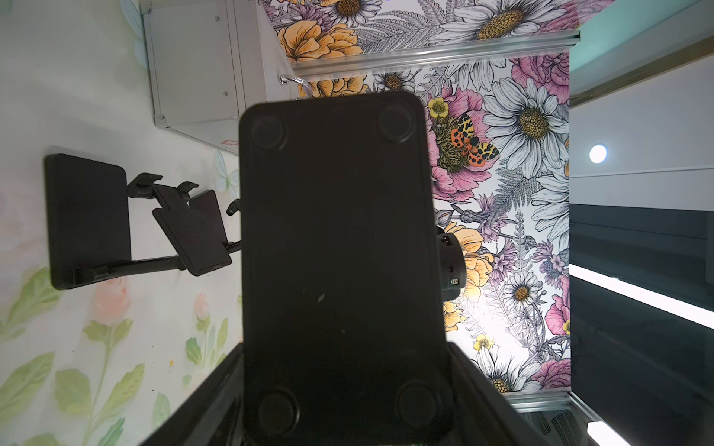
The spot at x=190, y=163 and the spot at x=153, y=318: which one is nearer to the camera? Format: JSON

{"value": "spot at x=153, y=318"}

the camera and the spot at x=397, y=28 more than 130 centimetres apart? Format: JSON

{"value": false}

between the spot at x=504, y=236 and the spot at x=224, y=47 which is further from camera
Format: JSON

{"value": "spot at x=504, y=236"}

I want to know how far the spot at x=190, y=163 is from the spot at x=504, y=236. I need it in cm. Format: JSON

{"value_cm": 86.6}

